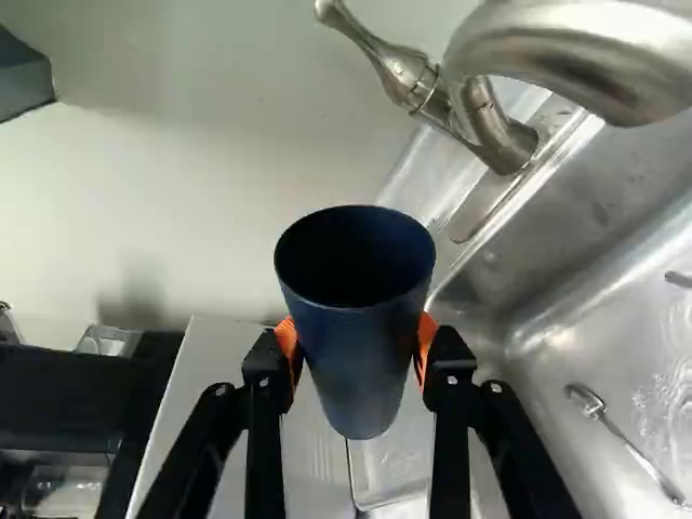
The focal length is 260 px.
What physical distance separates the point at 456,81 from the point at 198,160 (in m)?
0.353

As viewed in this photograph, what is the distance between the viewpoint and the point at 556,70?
3.82 inches

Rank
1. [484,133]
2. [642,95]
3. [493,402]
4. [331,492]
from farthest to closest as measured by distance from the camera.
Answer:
[331,492]
[484,133]
[493,402]
[642,95]

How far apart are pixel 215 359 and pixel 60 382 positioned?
7.93 inches

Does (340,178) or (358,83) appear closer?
(358,83)

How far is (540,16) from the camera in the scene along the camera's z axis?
0.093 m

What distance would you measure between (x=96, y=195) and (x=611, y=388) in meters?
0.781

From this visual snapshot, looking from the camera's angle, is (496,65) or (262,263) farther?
(262,263)

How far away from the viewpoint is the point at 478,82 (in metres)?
0.174

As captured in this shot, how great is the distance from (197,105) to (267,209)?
0.531 feet

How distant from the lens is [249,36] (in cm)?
28.3

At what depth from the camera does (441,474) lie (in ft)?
0.286

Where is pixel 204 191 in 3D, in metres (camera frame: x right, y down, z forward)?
(-0.232, -0.121, 0.397)

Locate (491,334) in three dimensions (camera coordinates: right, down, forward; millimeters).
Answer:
(231, 110, 440)

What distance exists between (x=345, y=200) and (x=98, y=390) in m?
0.468

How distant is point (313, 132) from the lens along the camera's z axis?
1.187 ft

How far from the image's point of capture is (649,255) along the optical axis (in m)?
0.332

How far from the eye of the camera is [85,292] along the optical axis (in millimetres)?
495

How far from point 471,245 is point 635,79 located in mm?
283

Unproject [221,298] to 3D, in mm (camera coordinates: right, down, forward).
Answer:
(-293, 63, 563)

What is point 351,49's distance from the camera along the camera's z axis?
0.999ft

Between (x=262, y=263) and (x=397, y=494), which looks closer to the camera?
(x=397, y=494)

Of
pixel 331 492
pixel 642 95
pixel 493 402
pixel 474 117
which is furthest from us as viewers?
pixel 331 492
